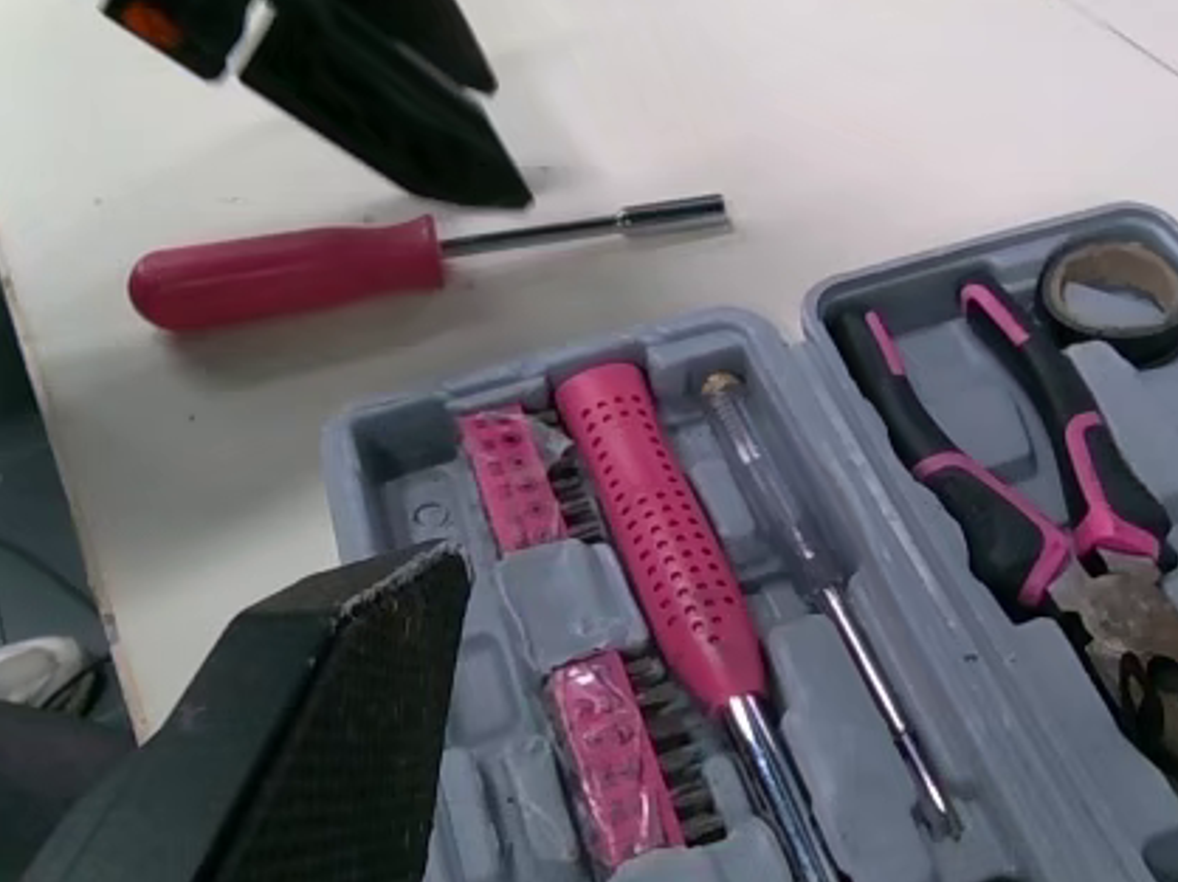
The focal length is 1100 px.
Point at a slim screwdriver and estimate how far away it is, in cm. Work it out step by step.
Location: (204, 286)
Edges: (132, 297), (726, 212)
Size in pixels = √((726 − 132)² + (297 − 212)²) = 600 px
Actual size ≈ 17.6 cm
Depth = focal length × actual size ÷ size in pixels = 1100 × 17.6 ÷ 600 = 32.3 cm
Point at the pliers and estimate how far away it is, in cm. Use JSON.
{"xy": [1089, 573], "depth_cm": 25.4}
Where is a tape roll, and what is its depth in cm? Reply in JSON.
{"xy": [1120, 269], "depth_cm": 31.5}
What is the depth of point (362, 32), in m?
0.294
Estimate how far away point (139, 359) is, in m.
0.315
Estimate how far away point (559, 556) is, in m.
0.250
